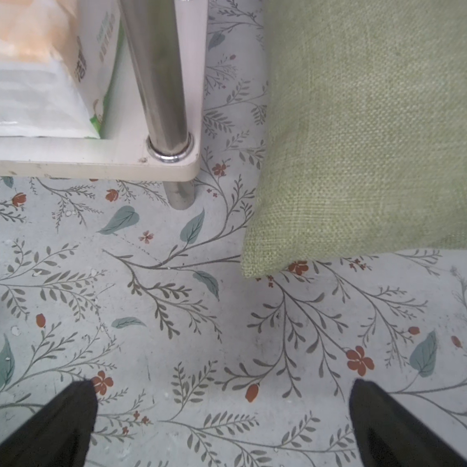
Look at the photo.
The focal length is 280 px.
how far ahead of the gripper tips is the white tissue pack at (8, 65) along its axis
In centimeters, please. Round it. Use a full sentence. Measured along the approach axis, the fingertips are short of the white tissue pack at (8, 65) by 9 centimeters.
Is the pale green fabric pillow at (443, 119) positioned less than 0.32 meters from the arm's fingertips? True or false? true
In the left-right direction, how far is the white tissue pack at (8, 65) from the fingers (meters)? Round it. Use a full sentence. Seen from the wrist camera, the white tissue pack at (8, 65) is offset from the fingertips by 0.10 meters left.
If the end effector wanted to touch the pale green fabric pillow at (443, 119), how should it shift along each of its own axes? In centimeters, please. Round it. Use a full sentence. The hand-frame displacement from the fingertips to the pale green fabric pillow at (443, 119) is 10 centimeters right, 8 centimeters up and 8 centimeters forward.
